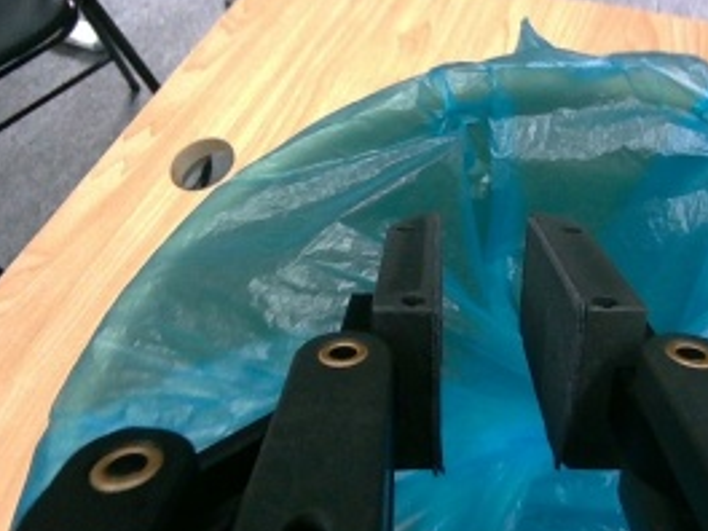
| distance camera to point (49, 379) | 15 in |
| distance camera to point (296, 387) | 3 in |
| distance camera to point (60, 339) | 16 in |
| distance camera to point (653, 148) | 6 in |
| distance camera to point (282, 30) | 20 in |
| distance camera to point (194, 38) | 59 in |
